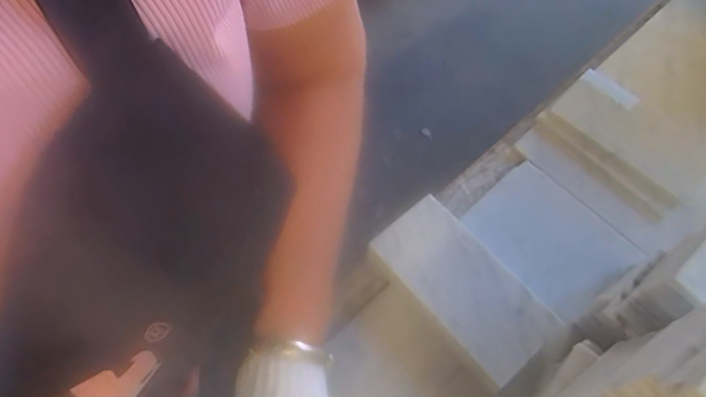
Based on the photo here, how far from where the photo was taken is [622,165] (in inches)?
21.32

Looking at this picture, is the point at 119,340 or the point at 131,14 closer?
the point at 131,14

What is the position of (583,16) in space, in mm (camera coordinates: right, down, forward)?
(735, -585, 1737)

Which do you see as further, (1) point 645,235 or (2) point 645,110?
(2) point 645,110

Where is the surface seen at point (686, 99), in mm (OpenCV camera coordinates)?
(355, -106, 590)

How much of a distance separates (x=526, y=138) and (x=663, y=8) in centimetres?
23.2

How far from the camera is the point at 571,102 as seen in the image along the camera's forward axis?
22.88 inches

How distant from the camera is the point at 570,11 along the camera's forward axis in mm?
1766

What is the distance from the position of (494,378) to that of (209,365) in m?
0.23

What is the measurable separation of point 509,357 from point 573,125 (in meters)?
0.26

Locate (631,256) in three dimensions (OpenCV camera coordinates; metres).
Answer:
(0.256, 0.053, 0.515)

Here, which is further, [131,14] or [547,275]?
[547,275]

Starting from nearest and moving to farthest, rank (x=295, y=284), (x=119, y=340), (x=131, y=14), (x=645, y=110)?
1. (x=131, y=14)
2. (x=119, y=340)
3. (x=295, y=284)
4. (x=645, y=110)

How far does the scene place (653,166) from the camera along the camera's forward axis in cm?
54.2

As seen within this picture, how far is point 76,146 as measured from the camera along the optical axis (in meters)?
0.18

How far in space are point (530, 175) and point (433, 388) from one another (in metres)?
0.23

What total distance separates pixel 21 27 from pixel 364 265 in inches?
15.36

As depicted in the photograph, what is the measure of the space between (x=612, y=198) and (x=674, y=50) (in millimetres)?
209

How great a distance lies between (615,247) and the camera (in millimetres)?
521

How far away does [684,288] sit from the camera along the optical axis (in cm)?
32.8

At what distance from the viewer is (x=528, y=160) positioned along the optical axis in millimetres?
559

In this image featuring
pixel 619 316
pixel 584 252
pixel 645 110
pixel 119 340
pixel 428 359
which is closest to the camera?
pixel 119 340

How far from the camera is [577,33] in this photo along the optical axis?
5.718ft
